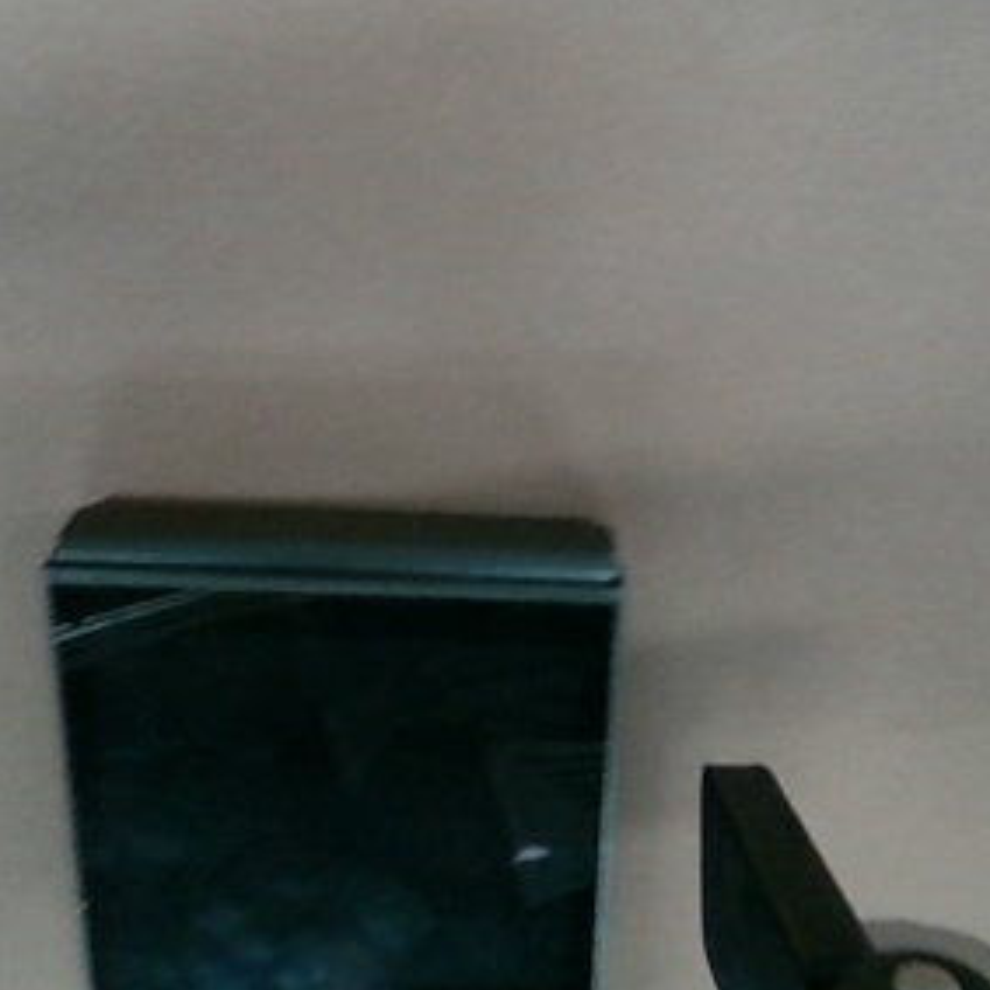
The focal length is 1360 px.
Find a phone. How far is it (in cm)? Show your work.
Pixel: (334, 715)
Edges: (71, 783), (606, 809)
Size in the image = √((606 - 71)² + (809 - 783)²) = 536 px
Real size ≈ 6.9 cm
Depth = focal length · real size / size in the image = 1360 · 6.9 / 536 = 17.5 cm
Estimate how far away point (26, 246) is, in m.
0.171
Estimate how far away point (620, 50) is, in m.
0.158
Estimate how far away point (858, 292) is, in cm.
16.5
